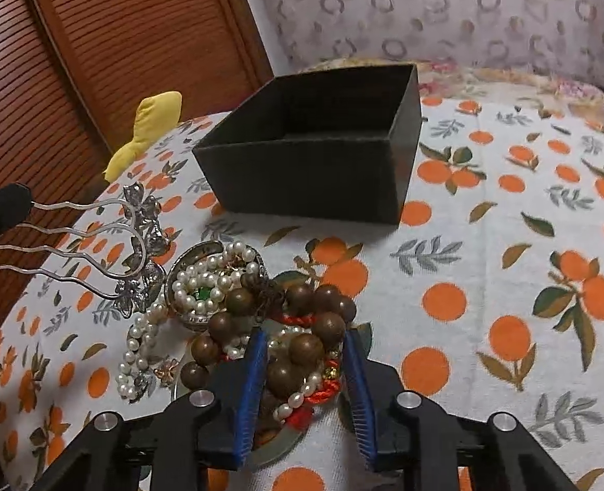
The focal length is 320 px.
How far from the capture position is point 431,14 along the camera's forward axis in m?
1.411

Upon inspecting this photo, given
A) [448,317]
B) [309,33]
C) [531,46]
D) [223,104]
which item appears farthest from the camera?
[309,33]

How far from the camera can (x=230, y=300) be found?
139mm

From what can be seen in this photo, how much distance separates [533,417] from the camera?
0.088 m

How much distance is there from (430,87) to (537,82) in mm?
457

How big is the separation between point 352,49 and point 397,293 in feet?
6.980

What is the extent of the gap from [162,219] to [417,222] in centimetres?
20.5

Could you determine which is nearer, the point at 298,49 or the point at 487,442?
the point at 487,442

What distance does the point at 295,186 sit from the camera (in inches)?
7.26

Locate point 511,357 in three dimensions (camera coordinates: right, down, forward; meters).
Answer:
(0.089, 0.046, 0.108)

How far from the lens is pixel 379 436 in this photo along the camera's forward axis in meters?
0.065

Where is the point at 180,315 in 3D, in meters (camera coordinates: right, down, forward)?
(-0.067, 0.038, 0.165)

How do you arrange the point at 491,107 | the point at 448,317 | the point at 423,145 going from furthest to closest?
the point at 491,107 → the point at 423,145 → the point at 448,317

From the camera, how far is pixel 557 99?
747 mm

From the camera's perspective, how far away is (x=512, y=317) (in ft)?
0.392

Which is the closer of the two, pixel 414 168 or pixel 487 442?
pixel 487 442

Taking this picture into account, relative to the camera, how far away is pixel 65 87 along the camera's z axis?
23.69 inches

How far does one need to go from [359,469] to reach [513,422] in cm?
6.5

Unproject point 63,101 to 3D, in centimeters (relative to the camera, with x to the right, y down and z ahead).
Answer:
(-63.2, -39.2, 61.2)

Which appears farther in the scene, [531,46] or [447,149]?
[531,46]

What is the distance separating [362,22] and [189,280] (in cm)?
207.6

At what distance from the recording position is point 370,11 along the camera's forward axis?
155.2 centimetres

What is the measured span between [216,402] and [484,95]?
113.3 centimetres
